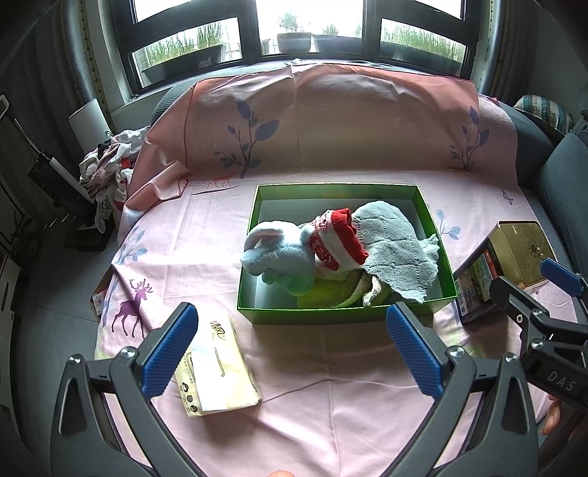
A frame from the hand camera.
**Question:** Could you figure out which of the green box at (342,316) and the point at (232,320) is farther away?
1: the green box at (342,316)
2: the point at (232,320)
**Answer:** 2

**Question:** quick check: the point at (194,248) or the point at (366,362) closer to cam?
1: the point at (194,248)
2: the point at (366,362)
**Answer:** 2

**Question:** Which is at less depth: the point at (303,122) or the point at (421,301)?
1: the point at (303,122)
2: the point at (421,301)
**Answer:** 2

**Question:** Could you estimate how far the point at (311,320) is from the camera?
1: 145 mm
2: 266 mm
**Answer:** 2

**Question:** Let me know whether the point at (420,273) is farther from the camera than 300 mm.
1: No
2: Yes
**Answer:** 1

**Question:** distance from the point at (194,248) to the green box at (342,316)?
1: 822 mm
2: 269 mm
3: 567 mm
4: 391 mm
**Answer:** 2

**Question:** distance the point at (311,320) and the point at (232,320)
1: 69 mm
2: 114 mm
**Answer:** 2

